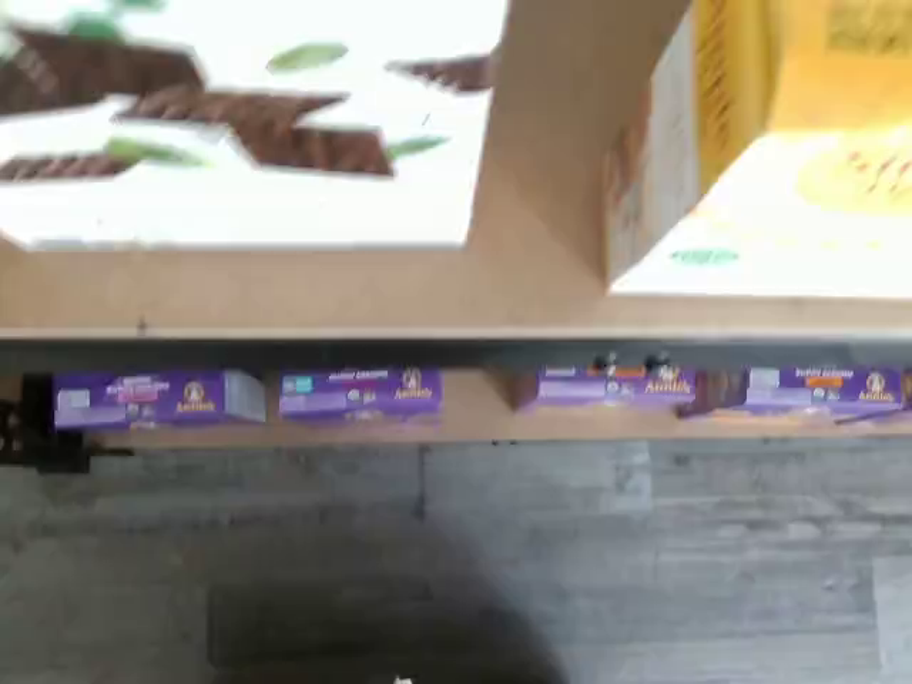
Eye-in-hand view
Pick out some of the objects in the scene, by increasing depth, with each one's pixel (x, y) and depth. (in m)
1. yellow and white box: [767, 150], 0.164 m
2. white box: [124, 123], 0.184 m
3. purple box: [97, 401], 0.729 m
4. purple box: [351, 394], 0.737 m
5. purple box: [669, 386], 0.751 m
6. purple box: [801, 392], 0.755 m

